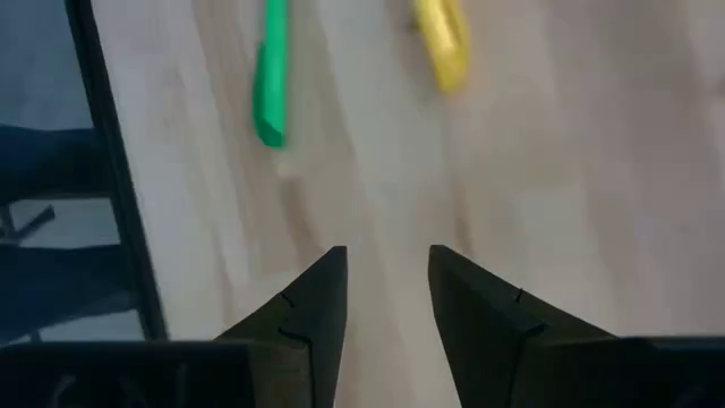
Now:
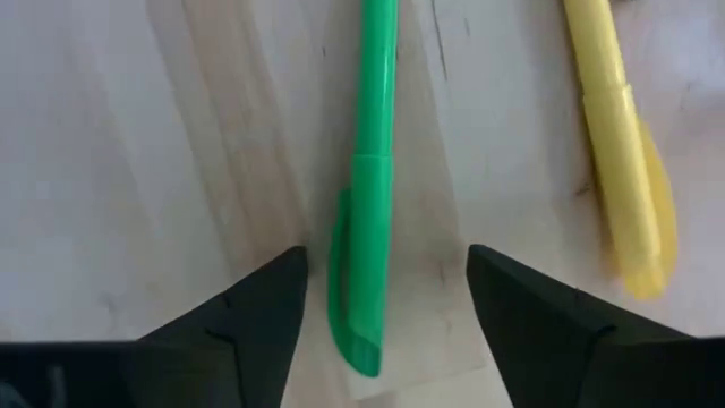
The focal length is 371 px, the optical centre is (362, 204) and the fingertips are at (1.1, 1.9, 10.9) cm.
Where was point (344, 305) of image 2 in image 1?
[261, 105]
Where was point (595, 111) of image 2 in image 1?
out of view
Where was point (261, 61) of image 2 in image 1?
out of view
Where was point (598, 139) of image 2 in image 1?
out of view
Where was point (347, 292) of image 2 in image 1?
[262, 97]
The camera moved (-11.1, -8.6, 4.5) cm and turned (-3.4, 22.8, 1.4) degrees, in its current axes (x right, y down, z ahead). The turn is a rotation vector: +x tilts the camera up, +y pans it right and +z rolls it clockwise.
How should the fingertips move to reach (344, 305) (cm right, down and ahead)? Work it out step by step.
Same point in image 1: (261, 105)
Lens distortion: small
Without the rotation = (261, 105) rotated by (3.4, -22.8, -1.4) degrees = (64, 60)
Shift in x = 64 - 344 = -280 px
Pixels from centre = 64 - 362 = -298 px
Depth = (focal length · move right - pixels from centre · move ahead) / shift = (371 · (-11.1) - (-298) · 4.5) / (-280) = (-4118.1 - (-1341)) / (-280) = -2777.1 / (-280) = 9.9 cm
Right of the camera = (x - centre x) · depth / focal length = (344 - 362) · 9.9 / 371 = -0.5 cm
Down from the camera = (y - centre y) · depth / focal length = (305 - 204) · 9.9 / 371 = 2.7 cm
From the fingertips = (right, down, depth) - fingertips = (-0.5, 2.7, 9.9) - (1.1, 1.9, 10.9) = (-1.6, 0.8, -1.0) cm
Between the fingers? yes
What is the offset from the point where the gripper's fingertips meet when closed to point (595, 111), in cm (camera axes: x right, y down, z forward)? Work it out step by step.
Same point in image 1: out of view, so can't triangulate
Estimated depth ≈ 10.2 cm
Right of the camera = (x - centre x) · depth / focal length = (595 - 362) · 10.2 / 371 = 6.4 cm
Down from the camera = (y - centre y) · depth / focal length = (111 - 204) · 10.2 / 371 = -2.6 cm
From the fingertips = (right, down, depth) - fingertips = (6.4, -2.6, 10.2) - (1.1, 1.9, 10.9) = (5.3, -4.5, -0.7) cm
Between the fingers? no
